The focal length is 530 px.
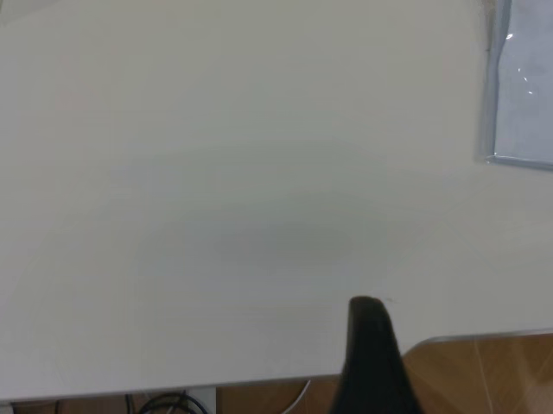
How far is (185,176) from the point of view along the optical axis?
1.775 feet

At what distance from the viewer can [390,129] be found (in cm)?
55.7

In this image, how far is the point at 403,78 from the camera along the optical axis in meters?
0.585

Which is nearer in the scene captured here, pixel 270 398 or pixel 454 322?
pixel 454 322

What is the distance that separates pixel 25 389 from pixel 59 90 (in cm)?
32.1

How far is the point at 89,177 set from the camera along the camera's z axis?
0.544 metres

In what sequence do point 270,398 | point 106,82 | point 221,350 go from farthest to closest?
point 270,398
point 106,82
point 221,350

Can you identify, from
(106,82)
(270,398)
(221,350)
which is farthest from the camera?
(270,398)

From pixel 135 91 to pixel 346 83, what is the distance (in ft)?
0.770

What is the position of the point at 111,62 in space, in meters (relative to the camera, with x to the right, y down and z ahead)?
(-0.195, -0.173, 0.610)

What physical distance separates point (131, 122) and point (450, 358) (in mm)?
1040

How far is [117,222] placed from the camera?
1.707ft

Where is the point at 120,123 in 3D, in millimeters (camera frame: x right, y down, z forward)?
(-174, -97, 572)

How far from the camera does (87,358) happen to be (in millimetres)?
464

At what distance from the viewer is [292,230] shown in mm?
510

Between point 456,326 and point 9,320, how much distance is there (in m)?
0.398

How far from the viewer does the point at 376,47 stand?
60.7cm

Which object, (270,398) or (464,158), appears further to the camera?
(270,398)

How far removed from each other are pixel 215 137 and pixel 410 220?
0.219 meters

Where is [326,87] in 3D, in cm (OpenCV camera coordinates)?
(4.8, -13.9, 58.5)

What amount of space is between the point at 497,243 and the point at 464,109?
0.506 ft

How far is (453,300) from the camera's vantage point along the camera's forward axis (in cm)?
47.4

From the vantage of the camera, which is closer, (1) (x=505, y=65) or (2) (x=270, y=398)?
(1) (x=505, y=65)
